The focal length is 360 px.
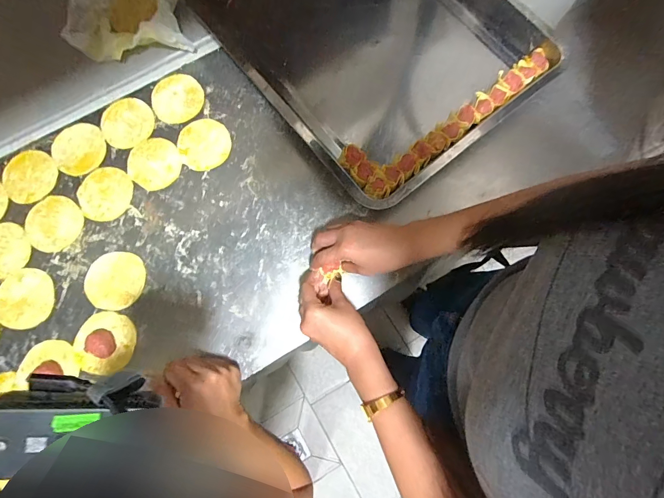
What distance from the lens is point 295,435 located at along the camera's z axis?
1.219 metres

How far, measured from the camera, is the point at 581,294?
18.9 centimetres

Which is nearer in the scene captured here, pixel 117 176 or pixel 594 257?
pixel 594 257

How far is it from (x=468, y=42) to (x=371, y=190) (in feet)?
1.068

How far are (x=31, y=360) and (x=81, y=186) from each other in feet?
0.836

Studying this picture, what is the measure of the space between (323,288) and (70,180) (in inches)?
16.59

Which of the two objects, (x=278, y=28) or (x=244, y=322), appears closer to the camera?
(x=244, y=322)

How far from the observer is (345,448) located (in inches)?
46.92

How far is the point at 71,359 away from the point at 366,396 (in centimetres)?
40.3

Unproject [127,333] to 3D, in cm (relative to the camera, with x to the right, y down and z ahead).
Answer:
(-28.4, 11.8, 49.4)

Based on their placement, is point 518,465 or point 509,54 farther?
point 509,54

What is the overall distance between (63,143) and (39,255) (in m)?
0.178

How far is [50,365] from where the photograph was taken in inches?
18.95

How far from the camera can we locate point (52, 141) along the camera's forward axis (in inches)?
21.84

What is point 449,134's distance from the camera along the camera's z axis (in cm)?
52.5

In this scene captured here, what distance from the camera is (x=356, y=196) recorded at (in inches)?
18.79

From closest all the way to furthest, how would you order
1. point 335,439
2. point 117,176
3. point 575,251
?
point 575,251, point 117,176, point 335,439

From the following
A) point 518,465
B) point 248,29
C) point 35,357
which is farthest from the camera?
point 248,29

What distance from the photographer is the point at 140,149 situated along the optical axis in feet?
1.818

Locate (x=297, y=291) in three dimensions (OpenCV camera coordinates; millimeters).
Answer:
(-49, 60, 506)

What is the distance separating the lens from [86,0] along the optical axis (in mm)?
586

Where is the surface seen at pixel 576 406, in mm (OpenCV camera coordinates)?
(113, 73, 164)

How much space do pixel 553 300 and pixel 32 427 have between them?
1.059 feet
